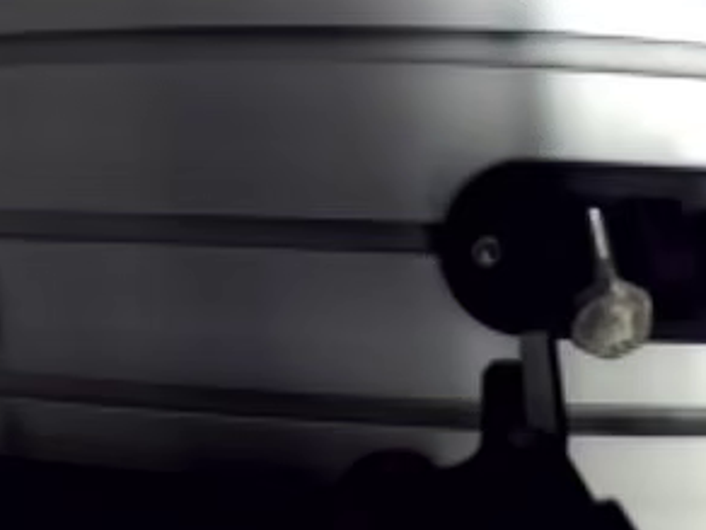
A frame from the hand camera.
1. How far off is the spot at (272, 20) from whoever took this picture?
9.1 inches from the camera.
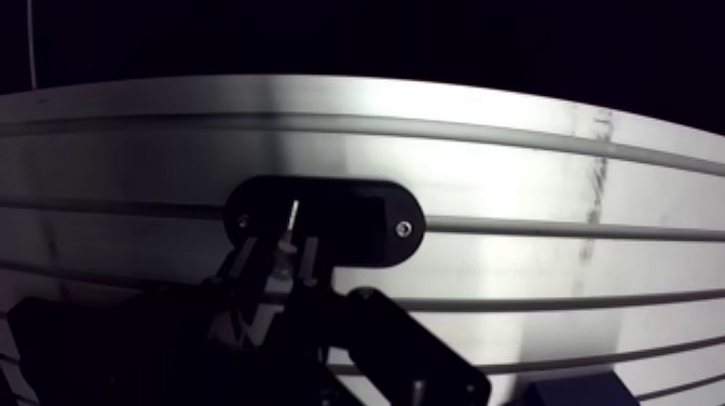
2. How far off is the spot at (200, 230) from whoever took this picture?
8.6 inches from the camera.
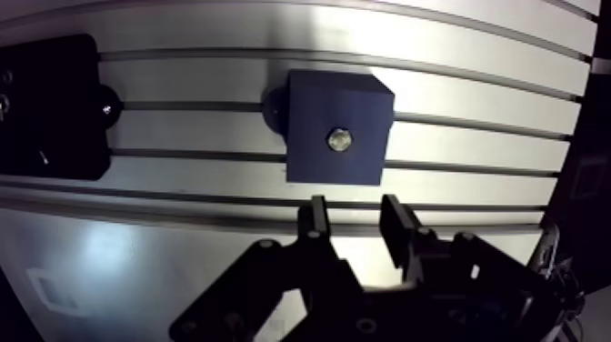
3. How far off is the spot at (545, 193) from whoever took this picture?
14.0 inches from the camera.
